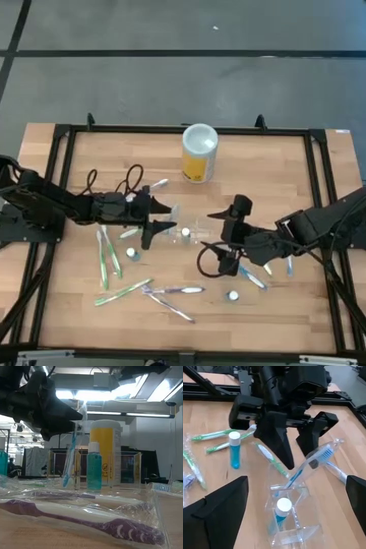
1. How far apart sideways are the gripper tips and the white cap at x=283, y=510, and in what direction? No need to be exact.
I'd say 0.01 m to the left.
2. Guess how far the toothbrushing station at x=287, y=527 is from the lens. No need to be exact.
It's 0.32 m away.
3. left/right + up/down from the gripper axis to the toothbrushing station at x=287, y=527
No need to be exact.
Go 0.00 m to the left and 0.19 m down.
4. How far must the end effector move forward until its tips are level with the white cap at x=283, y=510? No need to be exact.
The white cap at x=283, y=510 is 0.11 m ahead.
